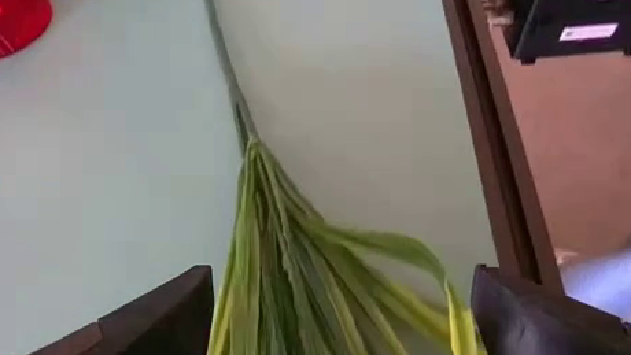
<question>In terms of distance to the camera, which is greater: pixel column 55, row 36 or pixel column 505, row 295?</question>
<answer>Pixel column 55, row 36 is deeper.</answer>
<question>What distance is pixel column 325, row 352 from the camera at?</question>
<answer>Around 13.1 centimeters.</answer>
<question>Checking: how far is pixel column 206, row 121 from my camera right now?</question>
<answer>Roughly 19.6 centimeters from the viewpoint.</answer>
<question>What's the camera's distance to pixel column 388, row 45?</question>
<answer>Looks like 21.0 centimeters.</answer>
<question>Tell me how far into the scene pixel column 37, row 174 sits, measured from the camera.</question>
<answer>Depth: 19.0 centimeters.</answer>
